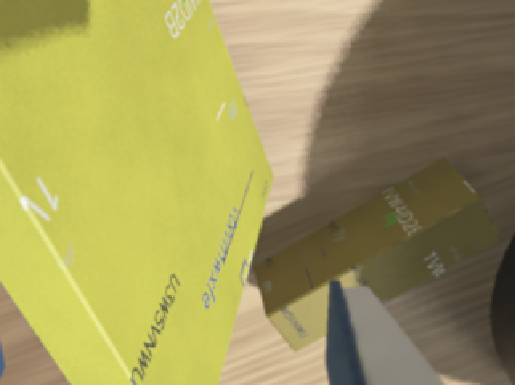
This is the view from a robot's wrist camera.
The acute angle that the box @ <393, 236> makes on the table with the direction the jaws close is 31°.
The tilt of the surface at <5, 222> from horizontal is 20°.
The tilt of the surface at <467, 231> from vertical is 90°.
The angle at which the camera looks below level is 58°.
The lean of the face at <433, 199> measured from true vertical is 0°.
